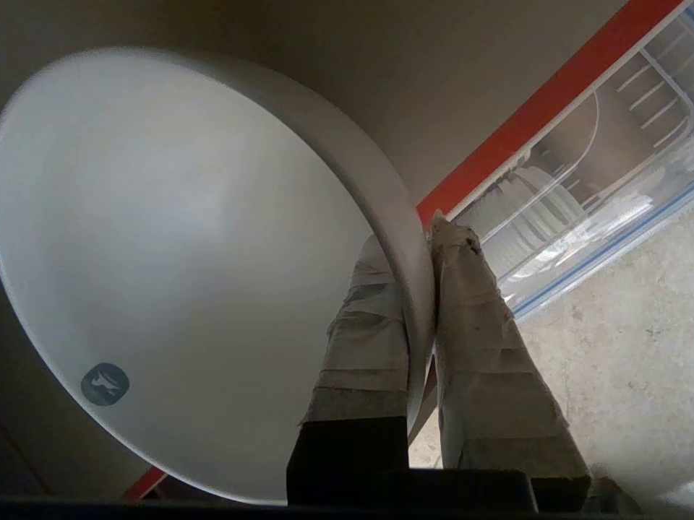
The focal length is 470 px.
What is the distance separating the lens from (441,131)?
0.146m

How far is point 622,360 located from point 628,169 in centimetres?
39.8

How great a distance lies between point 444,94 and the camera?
0.141m

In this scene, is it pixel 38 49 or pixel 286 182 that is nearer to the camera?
pixel 286 182

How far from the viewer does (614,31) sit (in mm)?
116

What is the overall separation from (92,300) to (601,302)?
59.0 centimetres

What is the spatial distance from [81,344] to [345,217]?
9.6 centimetres

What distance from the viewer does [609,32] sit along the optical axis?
11.7cm

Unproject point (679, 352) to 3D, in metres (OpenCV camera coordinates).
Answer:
(0.414, 0.115, 0.546)

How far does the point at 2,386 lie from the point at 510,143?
1.385 ft

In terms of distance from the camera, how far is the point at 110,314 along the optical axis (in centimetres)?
16.2

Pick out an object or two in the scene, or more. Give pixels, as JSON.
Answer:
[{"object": "dish", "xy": [167, 231]}]

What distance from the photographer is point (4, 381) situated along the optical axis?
377 mm

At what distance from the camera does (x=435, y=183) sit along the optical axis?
15.4cm

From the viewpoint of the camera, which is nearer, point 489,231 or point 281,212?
point 281,212

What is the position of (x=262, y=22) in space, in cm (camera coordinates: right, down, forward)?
(-2.8, -8.1, 16.0)

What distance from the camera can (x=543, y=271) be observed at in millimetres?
324

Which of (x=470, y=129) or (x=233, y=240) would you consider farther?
(x=233, y=240)
